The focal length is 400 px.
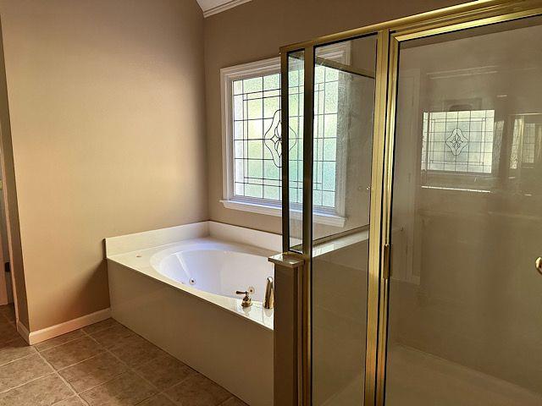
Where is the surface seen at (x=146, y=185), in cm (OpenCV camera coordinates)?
(-103, -14, 337)

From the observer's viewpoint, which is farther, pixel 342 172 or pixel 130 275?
pixel 130 275

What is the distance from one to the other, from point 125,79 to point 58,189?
0.99 metres

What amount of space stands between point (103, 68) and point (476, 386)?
120 inches

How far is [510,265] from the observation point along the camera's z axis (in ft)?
5.48

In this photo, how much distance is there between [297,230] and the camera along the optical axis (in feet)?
6.11

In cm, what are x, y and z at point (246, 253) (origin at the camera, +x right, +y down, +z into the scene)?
(-20, 42, 333)

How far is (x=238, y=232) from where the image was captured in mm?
3600

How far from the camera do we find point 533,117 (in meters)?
1.53

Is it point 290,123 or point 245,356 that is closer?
point 290,123

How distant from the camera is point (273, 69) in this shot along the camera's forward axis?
3.16m

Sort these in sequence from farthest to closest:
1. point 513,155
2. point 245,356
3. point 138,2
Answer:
point 138,2 → point 245,356 → point 513,155

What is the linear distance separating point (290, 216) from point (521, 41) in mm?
1120

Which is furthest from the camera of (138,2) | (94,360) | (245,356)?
(138,2)

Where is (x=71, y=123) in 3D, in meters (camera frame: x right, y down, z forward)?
(-1.42, -0.56, 2.88)

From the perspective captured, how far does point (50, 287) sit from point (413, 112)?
8.83 ft

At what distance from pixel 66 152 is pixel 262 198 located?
1.55 metres

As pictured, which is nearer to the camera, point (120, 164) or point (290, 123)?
point (290, 123)

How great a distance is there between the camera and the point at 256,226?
3.47 meters

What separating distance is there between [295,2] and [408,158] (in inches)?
69.9

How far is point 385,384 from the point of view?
1629 millimetres

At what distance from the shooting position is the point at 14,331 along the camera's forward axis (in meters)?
3.05

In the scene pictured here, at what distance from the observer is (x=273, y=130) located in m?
3.34
